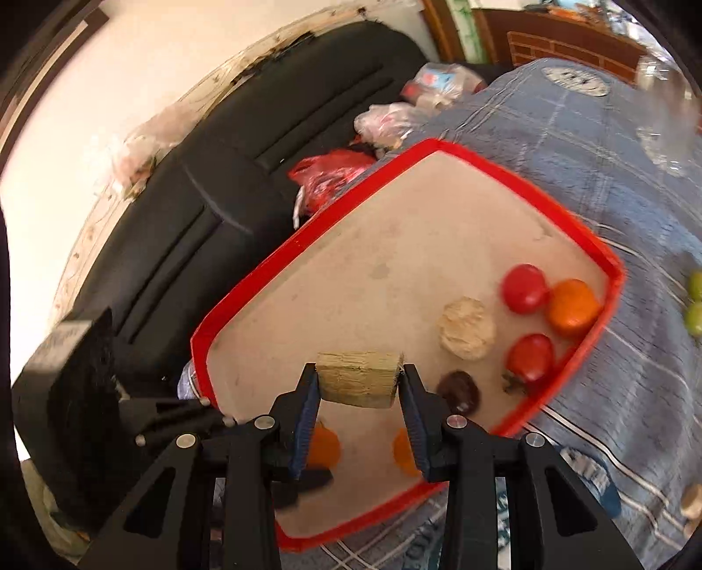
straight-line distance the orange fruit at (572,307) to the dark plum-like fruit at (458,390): 0.082 m
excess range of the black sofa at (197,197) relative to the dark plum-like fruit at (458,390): 0.550 m
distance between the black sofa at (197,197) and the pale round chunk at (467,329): 0.847 m
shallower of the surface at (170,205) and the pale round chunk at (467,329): the pale round chunk at (467,329)
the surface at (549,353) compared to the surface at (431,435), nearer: the surface at (431,435)
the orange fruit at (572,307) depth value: 0.117 m
